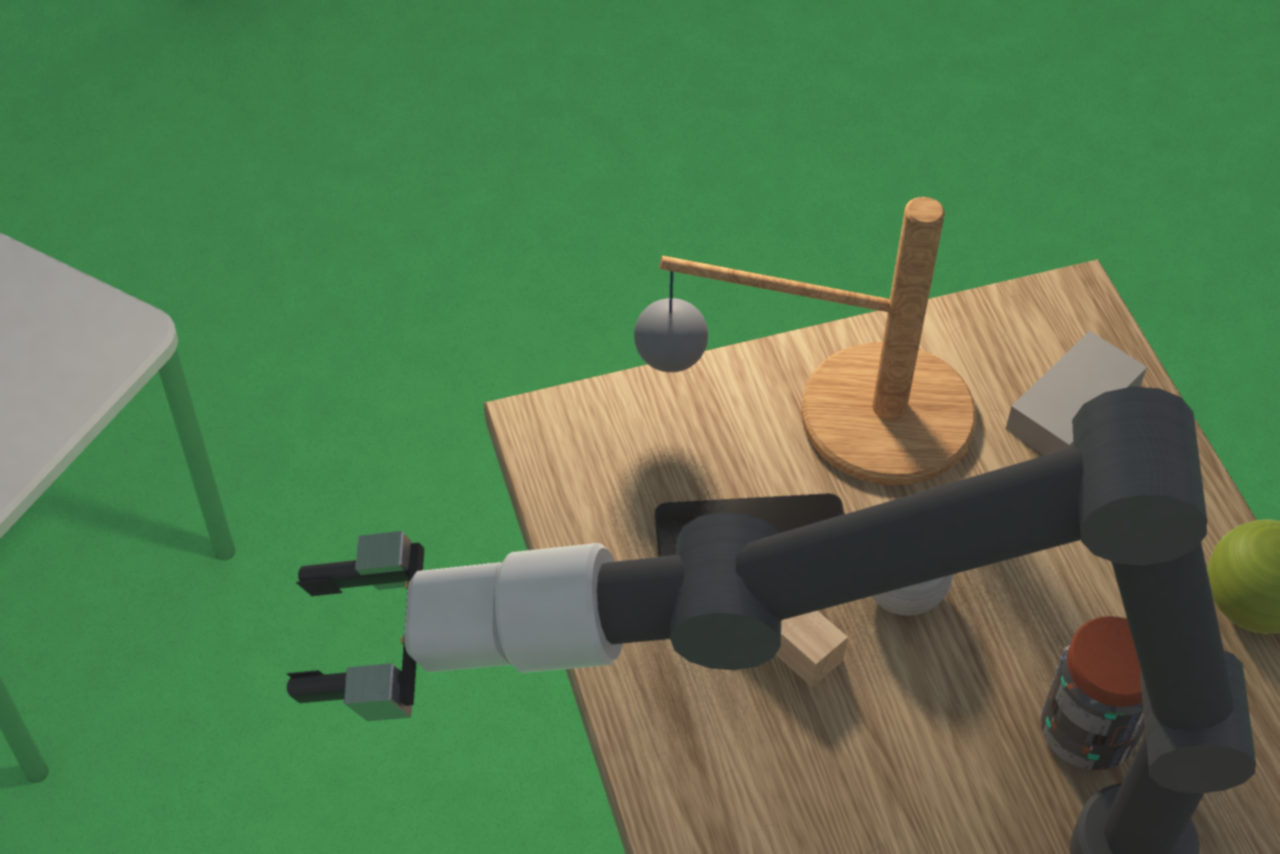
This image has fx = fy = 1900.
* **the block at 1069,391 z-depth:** 1.50 meters
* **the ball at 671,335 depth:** 1.42 meters
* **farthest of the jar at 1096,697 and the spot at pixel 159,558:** The spot at pixel 159,558
